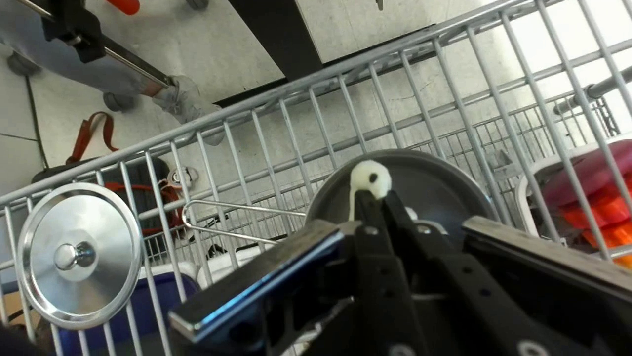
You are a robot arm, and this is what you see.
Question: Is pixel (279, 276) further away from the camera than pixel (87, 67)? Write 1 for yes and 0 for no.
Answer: 0

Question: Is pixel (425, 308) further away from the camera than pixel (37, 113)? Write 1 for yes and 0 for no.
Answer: 0

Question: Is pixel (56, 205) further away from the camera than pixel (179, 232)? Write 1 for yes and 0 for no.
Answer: 0

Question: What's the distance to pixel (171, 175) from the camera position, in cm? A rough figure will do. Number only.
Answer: 103

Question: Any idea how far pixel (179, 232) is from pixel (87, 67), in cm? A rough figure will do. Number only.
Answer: 48

